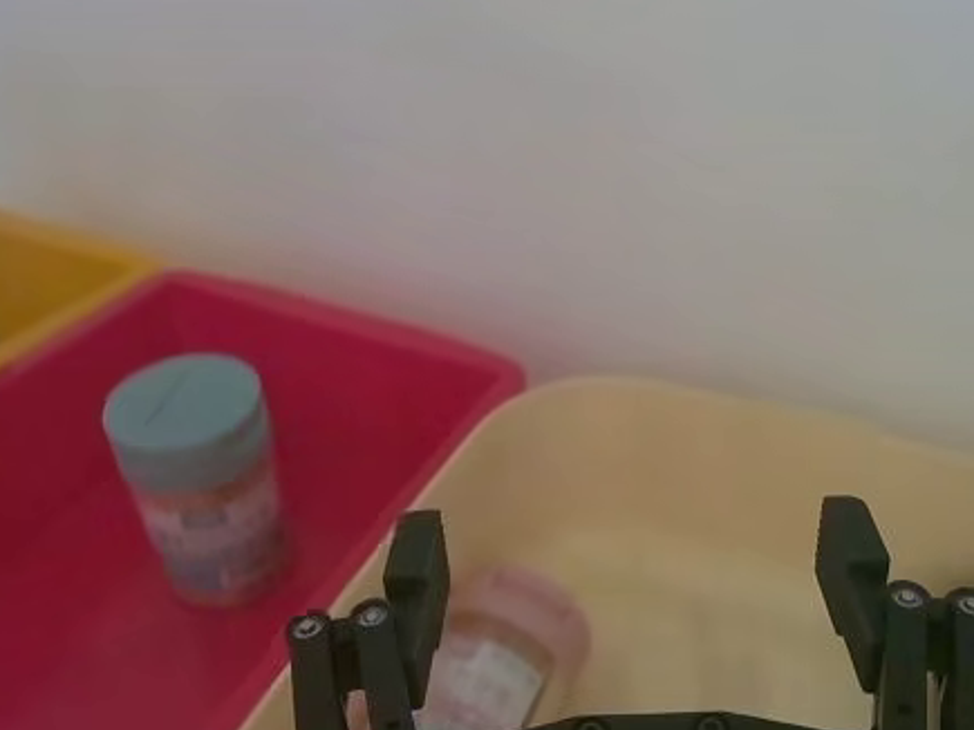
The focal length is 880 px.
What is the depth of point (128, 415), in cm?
27.9
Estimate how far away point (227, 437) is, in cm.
27.7
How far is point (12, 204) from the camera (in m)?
0.470
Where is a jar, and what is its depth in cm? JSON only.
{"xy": [186, 422], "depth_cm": 27.8}
